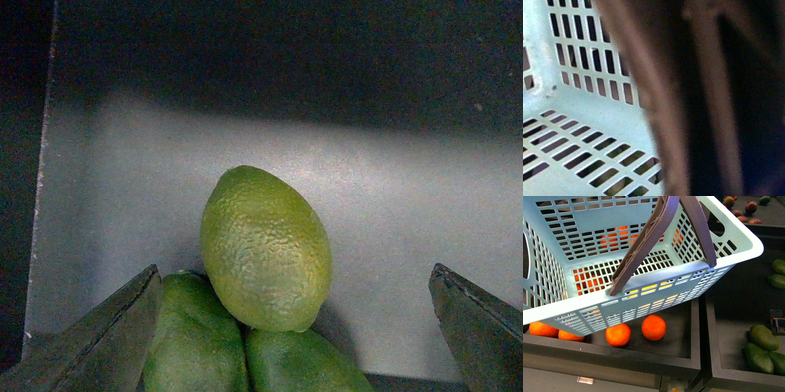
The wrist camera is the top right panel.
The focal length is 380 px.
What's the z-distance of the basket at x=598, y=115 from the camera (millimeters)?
roughly 331mm

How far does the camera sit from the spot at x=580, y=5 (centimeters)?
roughly 30.5cm

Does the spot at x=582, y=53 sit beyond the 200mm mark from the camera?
yes

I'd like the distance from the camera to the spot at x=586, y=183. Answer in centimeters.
roughly 26.5cm

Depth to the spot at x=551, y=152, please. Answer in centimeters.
roughly 29.6cm

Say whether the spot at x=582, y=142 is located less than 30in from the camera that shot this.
yes

